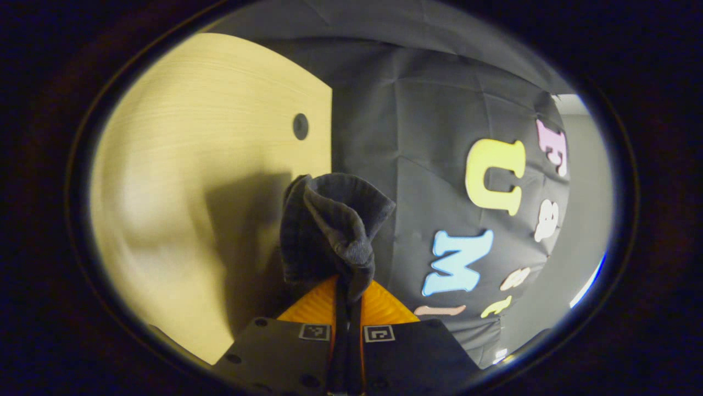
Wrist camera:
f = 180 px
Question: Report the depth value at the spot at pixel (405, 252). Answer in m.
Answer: 0.742 meters

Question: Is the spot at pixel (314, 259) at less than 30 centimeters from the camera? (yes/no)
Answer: yes

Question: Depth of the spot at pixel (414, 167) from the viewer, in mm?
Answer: 659 millimeters

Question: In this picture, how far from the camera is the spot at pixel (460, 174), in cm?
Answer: 61.1 centimeters

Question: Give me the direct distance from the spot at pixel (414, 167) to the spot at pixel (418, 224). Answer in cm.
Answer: 26.5 centimeters

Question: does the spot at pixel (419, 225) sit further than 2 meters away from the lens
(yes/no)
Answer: no

